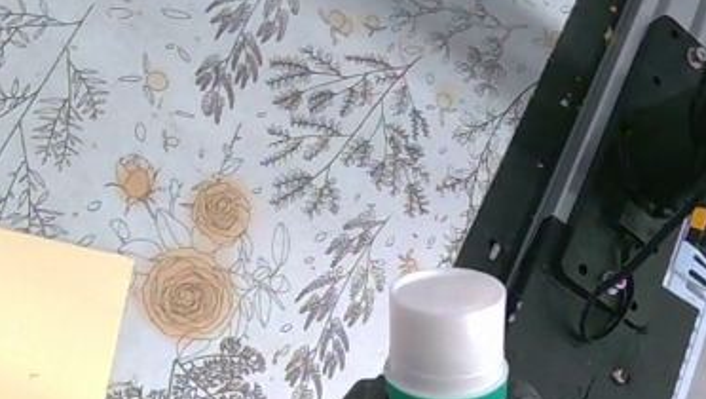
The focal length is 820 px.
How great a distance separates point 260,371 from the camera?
0.372 m

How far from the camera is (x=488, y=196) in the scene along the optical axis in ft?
1.482

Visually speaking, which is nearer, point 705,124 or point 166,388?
point 166,388

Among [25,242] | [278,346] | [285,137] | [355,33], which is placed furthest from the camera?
[355,33]

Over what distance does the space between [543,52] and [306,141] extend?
16.4 cm

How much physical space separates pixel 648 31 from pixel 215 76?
0.279 m

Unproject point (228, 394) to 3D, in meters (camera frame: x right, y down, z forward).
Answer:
(-0.054, 0.087, 0.364)

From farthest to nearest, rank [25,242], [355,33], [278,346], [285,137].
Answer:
[355,33], [285,137], [278,346], [25,242]

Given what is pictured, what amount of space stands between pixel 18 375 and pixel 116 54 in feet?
0.478

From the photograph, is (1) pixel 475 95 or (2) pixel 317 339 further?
(1) pixel 475 95

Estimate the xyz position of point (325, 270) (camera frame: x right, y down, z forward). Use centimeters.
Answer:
(-1.2, 3.5, 39.7)

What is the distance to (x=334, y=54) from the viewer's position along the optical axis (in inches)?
16.90

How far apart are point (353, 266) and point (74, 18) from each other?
0.165 metres

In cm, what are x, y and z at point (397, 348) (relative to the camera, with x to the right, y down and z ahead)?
(0.7, 2.3, 12.2)

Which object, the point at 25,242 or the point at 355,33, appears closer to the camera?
the point at 25,242

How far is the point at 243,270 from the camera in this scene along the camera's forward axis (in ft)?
1.253

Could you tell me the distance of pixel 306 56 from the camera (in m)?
0.422

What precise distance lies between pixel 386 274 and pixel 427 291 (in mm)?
288

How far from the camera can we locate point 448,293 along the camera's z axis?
12.1cm

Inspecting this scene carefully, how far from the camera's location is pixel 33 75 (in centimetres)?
37.1

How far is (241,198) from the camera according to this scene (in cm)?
39.0

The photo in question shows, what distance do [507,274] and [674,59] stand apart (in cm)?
18.9

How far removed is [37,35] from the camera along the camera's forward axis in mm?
376
